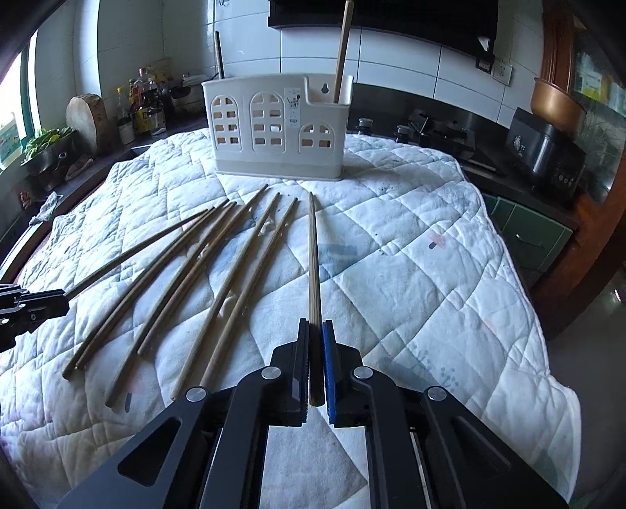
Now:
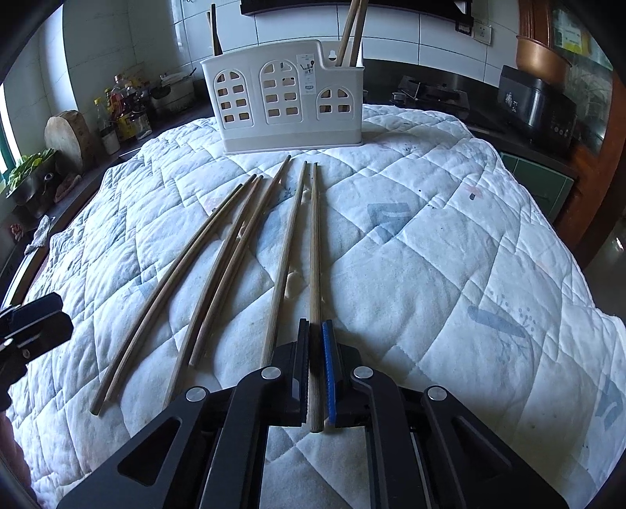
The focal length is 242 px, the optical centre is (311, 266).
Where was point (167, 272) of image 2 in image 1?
[139, 276]
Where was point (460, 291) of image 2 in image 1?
[378, 341]
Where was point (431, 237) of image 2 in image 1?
[367, 284]
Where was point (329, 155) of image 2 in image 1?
[304, 188]
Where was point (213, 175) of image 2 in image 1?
[198, 192]
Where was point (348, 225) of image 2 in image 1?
[292, 261]
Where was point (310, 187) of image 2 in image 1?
[274, 219]
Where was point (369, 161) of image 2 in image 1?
[338, 198]
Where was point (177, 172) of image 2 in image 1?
[171, 183]
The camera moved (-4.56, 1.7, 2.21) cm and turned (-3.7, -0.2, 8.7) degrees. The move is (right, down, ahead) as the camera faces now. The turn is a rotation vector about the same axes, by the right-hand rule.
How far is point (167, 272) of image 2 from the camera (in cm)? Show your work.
In image 1: (139, 276)
Lens distortion: too large to triangulate
Estimated depth ≈ 15.9 cm
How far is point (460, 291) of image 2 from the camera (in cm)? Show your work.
In image 1: (378, 341)
Lens distortion: too large to triangulate
Estimated depth ≈ 13.7 cm
